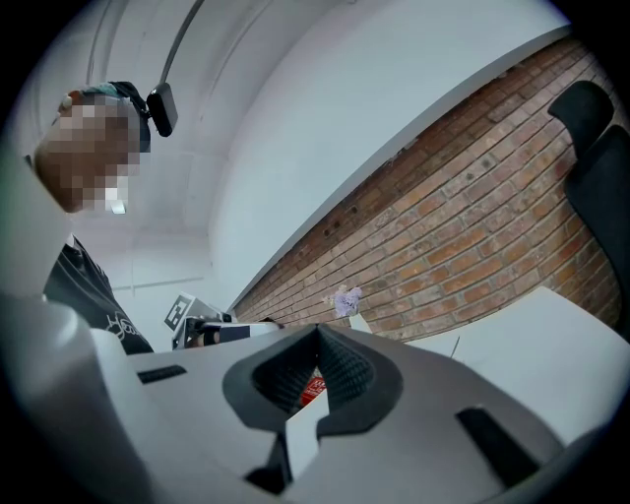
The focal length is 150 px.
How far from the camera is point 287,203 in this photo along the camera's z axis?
781 mm

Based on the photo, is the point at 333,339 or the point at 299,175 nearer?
the point at 333,339

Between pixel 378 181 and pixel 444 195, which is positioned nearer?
pixel 444 195

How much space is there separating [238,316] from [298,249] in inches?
75.63

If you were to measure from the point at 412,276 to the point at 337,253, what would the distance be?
1.228 feet

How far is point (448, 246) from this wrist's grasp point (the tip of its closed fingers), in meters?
0.57

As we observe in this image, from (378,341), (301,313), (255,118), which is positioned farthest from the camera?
(255,118)

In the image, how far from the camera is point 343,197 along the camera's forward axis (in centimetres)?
64.6

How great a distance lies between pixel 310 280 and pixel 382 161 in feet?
2.40

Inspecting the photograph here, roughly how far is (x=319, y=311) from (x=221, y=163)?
2.28m

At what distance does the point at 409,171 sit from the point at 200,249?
340.9 cm

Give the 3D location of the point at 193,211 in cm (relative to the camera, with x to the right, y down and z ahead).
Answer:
(-223.3, -74.3, 218.8)

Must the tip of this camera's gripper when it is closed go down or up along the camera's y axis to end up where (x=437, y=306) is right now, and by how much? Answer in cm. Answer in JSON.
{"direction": "down", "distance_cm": 15.2}

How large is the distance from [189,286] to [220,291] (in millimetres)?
667

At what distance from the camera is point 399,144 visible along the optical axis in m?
0.43

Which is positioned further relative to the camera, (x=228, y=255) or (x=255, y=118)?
(x=228, y=255)

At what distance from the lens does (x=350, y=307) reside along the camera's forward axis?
21.11 inches

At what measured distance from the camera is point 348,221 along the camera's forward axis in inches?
27.70

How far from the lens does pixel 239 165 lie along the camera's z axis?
1294mm

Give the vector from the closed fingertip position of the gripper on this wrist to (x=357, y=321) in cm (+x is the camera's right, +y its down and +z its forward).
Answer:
(17.2, 22.7, 45.1)

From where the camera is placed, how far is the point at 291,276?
3.419 ft

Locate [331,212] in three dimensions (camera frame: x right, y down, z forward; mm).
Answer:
(76, -212, 767)

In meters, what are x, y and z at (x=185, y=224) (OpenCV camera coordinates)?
(-2.593, -0.538, 2.352)

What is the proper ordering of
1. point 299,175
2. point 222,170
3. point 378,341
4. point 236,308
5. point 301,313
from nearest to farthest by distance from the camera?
1. point 378,341
2. point 299,175
3. point 301,313
4. point 222,170
5. point 236,308

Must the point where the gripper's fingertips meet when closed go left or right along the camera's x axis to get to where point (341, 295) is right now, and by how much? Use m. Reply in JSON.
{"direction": "right", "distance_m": 0.103}

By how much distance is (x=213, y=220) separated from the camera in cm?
229.2

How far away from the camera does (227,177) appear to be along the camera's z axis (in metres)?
1.59
